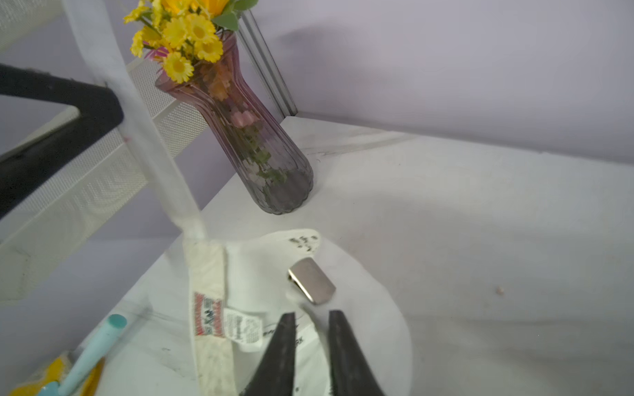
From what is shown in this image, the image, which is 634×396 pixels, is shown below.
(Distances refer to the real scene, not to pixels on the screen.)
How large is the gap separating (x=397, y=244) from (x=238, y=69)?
0.250 metres

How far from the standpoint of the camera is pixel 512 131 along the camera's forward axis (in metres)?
0.292

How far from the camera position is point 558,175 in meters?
0.242

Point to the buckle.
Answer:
[311, 280]

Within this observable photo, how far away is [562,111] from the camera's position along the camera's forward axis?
246 millimetres

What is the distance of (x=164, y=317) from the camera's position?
0.334 m

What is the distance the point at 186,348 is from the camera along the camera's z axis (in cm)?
29.2

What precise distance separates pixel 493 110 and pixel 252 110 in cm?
29.3

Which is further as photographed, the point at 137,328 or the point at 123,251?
the point at 123,251

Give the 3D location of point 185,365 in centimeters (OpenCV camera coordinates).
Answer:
(-15.9, 18.8, 28.0)

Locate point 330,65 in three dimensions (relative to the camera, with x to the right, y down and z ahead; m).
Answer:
(0.022, -0.214, 0.396)

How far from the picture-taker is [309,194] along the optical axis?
1.190ft

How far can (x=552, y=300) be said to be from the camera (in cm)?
19.2

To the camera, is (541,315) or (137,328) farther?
(137,328)

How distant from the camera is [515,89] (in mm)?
257

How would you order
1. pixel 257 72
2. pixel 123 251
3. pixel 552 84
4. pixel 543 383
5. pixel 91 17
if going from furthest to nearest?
1. pixel 257 72
2. pixel 123 251
3. pixel 552 84
4. pixel 543 383
5. pixel 91 17

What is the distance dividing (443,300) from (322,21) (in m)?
0.373

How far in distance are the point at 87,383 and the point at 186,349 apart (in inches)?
6.18
